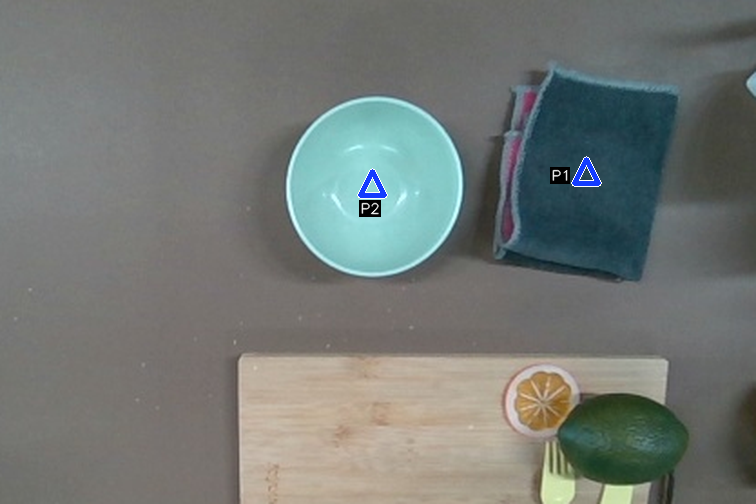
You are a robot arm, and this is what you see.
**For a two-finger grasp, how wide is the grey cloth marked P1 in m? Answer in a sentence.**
The estimated width of the grey cloth marked P1 is 0.119 m.

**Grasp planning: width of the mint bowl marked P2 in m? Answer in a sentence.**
The true width of the mint bowl marked P2 is 0.120 m.

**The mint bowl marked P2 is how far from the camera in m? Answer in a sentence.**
Seen from the camera, the mint bowl marked P2 lies at a depth of 0.517 m.

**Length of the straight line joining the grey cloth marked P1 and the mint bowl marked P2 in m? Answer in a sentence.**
As the crow flies, the grey cloth marked P1 to the mint bowl marked P2 is 0.154 m.

